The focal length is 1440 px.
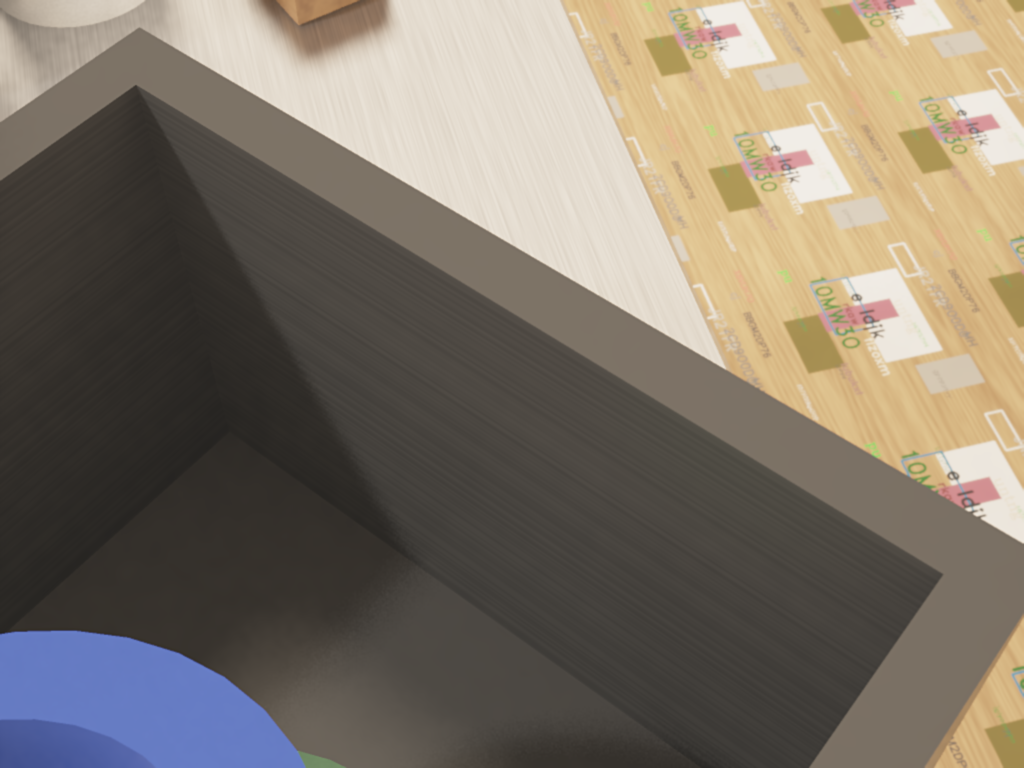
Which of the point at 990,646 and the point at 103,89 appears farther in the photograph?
the point at 103,89

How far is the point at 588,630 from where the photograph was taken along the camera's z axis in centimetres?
31.0

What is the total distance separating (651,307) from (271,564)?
12.9 centimetres

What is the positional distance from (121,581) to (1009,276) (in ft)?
4.59

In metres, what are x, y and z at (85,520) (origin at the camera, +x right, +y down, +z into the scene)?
(-0.101, 0.032, 0.342)

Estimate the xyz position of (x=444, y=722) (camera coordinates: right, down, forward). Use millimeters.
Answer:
(-15, 76, 325)

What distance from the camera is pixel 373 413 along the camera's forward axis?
0.31 m

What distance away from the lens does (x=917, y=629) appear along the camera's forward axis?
0.21 m

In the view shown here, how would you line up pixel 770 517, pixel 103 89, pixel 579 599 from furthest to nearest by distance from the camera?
pixel 579 599 → pixel 103 89 → pixel 770 517

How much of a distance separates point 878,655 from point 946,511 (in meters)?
0.03

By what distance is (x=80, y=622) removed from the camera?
0.34 m

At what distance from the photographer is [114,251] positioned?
30.1 cm

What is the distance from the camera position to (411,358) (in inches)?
11.05

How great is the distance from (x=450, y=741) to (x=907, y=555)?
0.456ft

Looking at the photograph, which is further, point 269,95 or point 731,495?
point 269,95

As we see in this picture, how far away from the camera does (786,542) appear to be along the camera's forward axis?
0.24 meters

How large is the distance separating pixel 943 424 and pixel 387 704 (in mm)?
1223

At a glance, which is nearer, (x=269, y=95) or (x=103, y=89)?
(x=103, y=89)

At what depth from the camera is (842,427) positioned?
1.46 metres

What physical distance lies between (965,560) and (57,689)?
0.461 feet

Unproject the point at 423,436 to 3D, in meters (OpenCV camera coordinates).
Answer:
(-0.018, 0.011, 0.300)

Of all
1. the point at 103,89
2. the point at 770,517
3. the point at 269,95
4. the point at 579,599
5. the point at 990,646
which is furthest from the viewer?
the point at 269,95

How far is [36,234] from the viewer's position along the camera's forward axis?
11.00 inches
